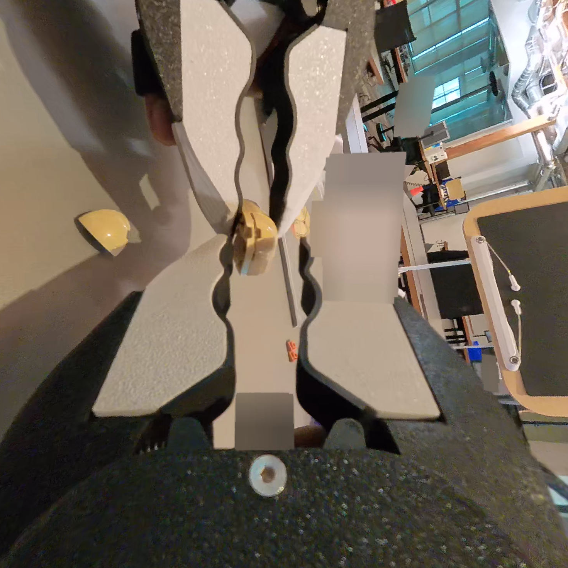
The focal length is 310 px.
Looking through the camera, pixel (542, 260) is about 0.51 m away.
Looking through the camera, pixel (318, 44) is about 0.12 m away.
Looking through the camera, pixel (253, 130) is about 0.28 m away.
Looking through the camera, pixel (373, 73) is about 2.42 m away.
